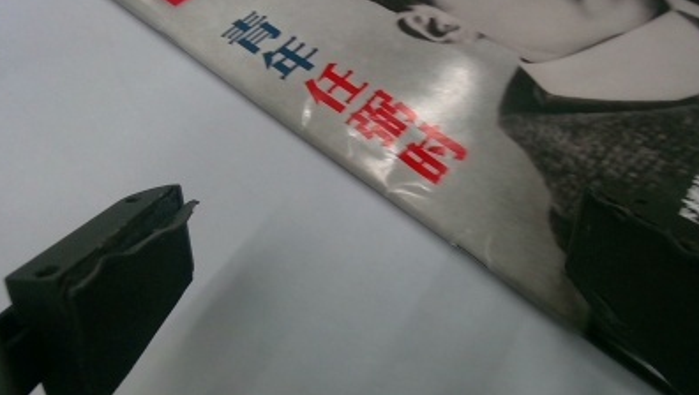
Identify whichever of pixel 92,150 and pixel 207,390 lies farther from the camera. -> I think pixel 92,150.
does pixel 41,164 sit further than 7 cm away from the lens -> Yes
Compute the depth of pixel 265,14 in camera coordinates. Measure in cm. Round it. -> Maybe 15 cm.
